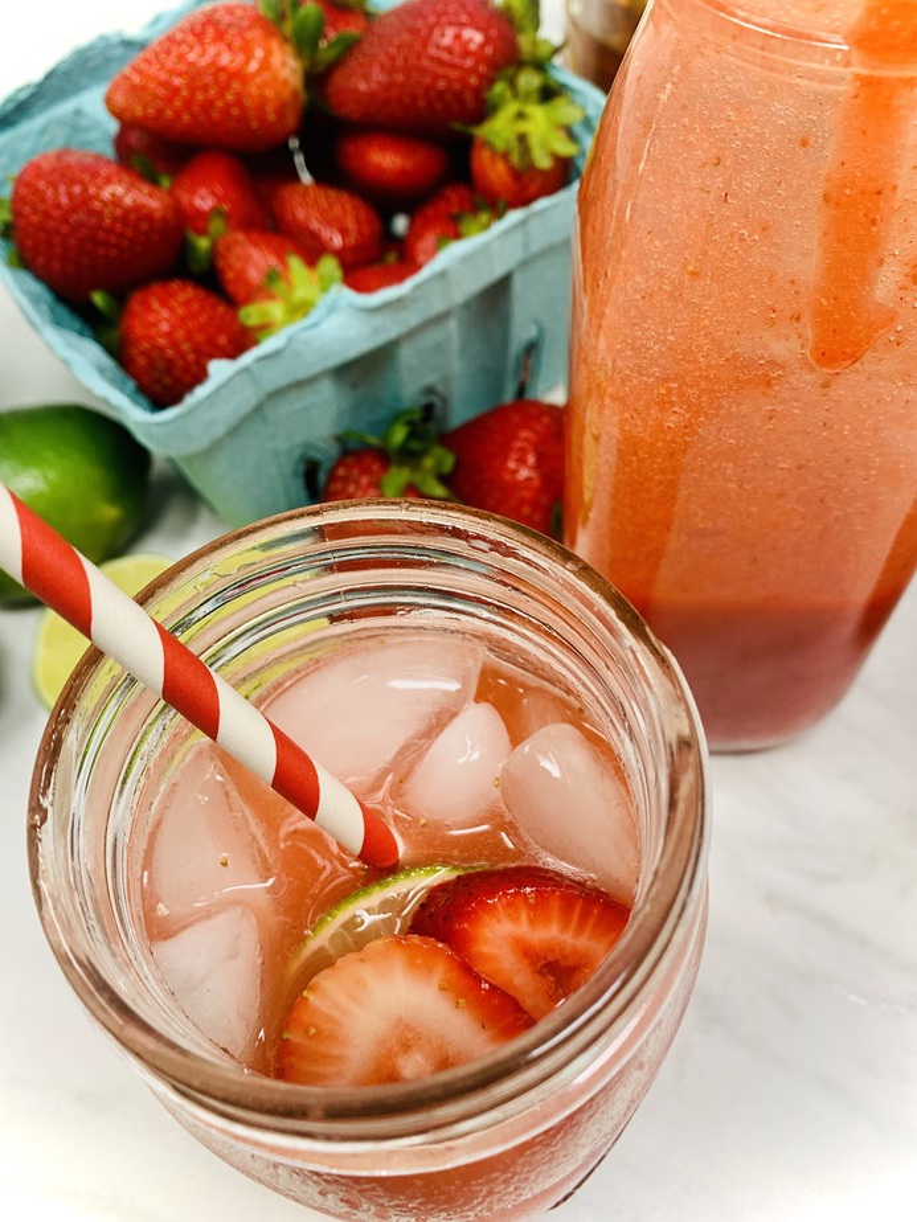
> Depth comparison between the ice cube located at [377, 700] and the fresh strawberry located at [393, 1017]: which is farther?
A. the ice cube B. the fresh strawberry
A
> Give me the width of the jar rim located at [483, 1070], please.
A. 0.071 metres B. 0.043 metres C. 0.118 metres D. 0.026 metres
A
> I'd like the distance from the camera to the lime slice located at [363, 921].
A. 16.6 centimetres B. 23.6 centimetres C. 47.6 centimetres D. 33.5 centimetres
B
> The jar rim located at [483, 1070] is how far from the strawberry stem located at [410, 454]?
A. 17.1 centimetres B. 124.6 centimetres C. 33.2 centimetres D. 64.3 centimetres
A
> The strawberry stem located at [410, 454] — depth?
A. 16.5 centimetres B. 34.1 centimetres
B
